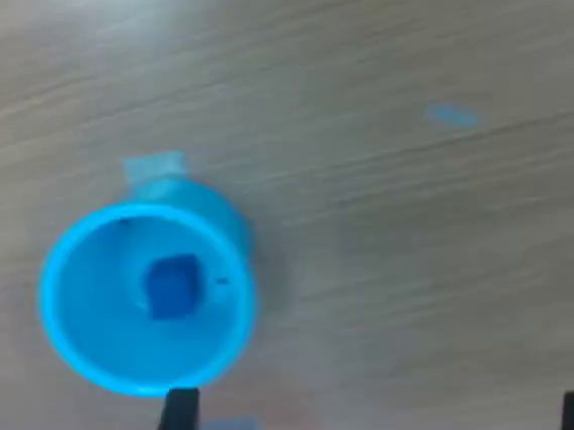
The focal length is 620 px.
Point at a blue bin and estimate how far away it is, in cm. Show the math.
Location: (147, 292)
Edges: (106, 207), (204, 384)
Span in the image = sqrt((204 - 106)^2 + (384 - 207)^2) = 202 px
Actual span: about 9.8 cm
Distance from the camera = focal length * actual span / span in the image = 620 * 9.8 / 202 = 30.1 cm
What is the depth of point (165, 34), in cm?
31.7
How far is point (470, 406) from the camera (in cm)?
37.8
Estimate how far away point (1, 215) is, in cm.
35.5
